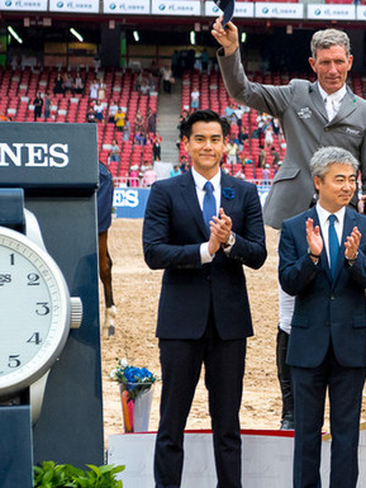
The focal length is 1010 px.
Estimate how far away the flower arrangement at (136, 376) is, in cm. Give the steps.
Edge pixels: (117, 359), (148, 390)
Physical size ~ 21.8 cm
Size in the image = sqrt((148 - 117)**2 + (390 - 359)**2) = 44 px
Depth = focal length * physical size / size in the image = 1010 * 21.8 / 44 = 500.4 cm
